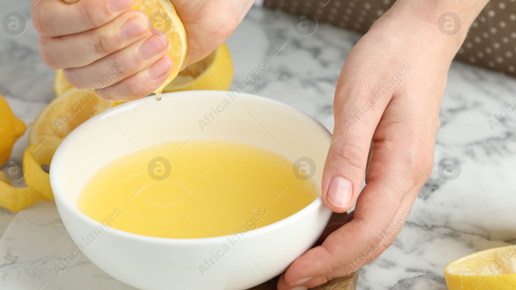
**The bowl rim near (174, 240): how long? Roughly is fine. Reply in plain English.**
15 cm end to end.

